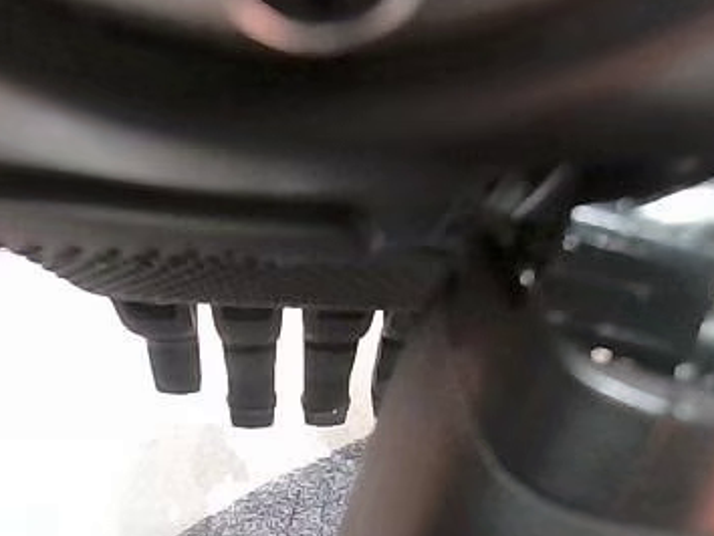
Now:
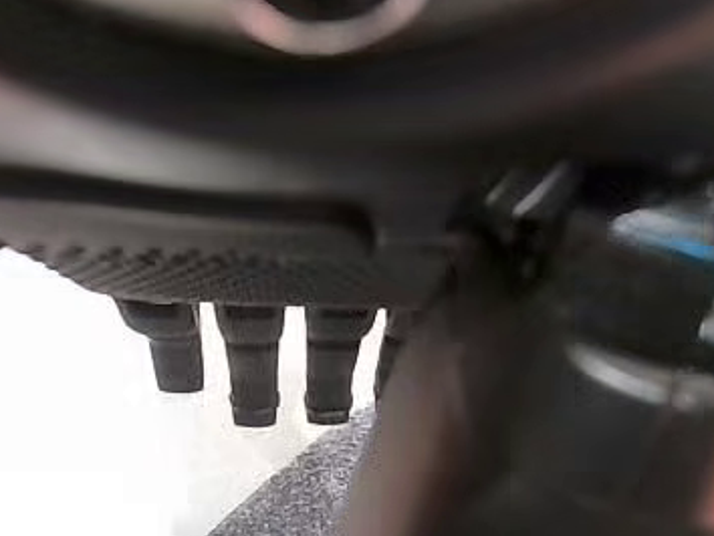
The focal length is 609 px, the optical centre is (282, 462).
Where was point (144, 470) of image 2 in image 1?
[87, 492]
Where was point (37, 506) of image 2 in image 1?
out of view
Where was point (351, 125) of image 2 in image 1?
on the gripper
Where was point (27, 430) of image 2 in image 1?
out of view
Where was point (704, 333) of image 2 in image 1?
on the gripper
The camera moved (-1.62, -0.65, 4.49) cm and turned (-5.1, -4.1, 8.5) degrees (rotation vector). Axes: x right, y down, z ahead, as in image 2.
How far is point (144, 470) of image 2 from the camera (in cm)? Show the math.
Same point in image 1: (87, 492)
Lens distortion: small
With the camera's turn undone = (87, 492) rotated by (5.1, 4.1, -8.5) degrees = (137, 463)
Parallax in x = 137 - 144 = -7 px, too small to triangulate
Depth ≈ 55.8 cm
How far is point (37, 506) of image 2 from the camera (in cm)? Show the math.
Same point in image 1: out of view, so can't triangulate
Depth ≈ 53.8 cm
